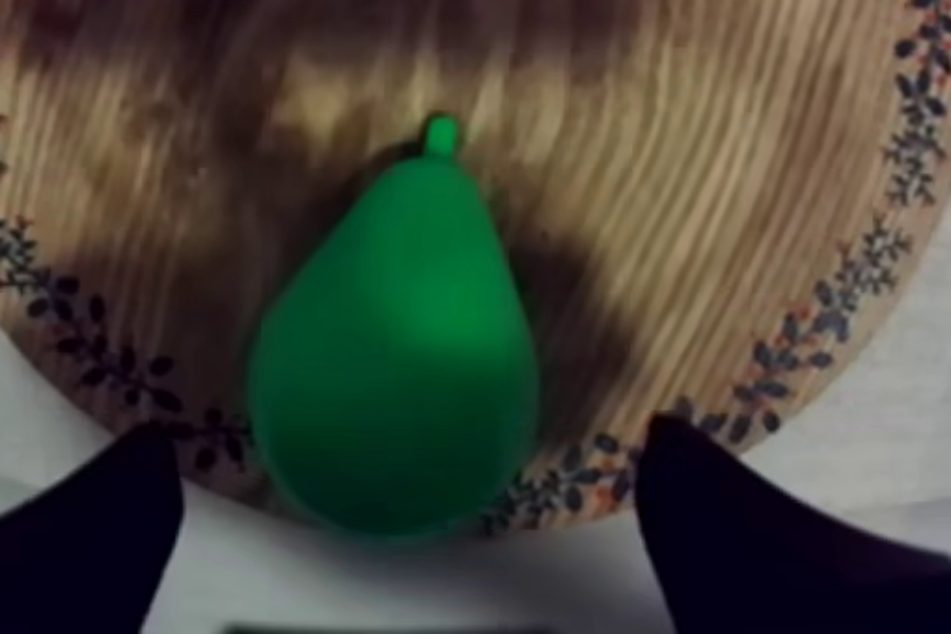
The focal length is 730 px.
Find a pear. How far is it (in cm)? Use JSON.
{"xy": [394, 370], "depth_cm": 13.5}
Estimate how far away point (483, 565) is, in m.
0.205
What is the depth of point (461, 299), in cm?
13.7
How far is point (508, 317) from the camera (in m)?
0.142
